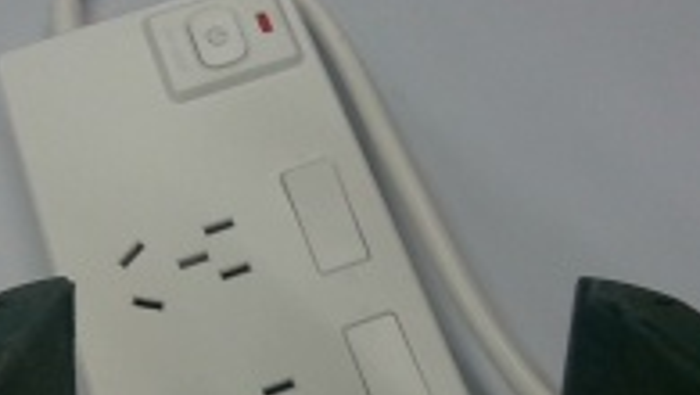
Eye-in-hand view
If I'm looking through this camera, how far away is point (414,184)? Measure in cm. The depth is 22.4 cm.
Of point (622,170) and point (314,357), which sits deeper in the scene? Point (622,170) is farther.
Point (260,113) — depth? Measure in cm. 21.2 cm from the camera.
Distance of point (12,105) relative to point (414,184)? Measure in cm. Looks like 11.4 cm.
I'd like the distance from the camera to point (249,120). Measure in cm. Roughly 21.1 cm.
How far is point (662,195) from me, looking through this camera? Measure in cm. Close to 24.0 cm.
Estimate the camera's range to point (12,105). Measure in cm. It's roughly 20.9 cm from the lens.
